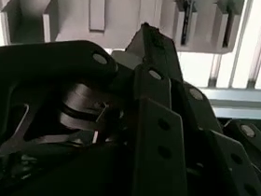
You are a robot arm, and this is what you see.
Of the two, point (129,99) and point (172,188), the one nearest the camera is point (172,188).
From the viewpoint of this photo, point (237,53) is 35.0 cm away.
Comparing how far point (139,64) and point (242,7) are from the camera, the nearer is point (139,64).
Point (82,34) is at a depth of 33.1 cm.
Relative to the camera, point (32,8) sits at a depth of 31.9 cm.
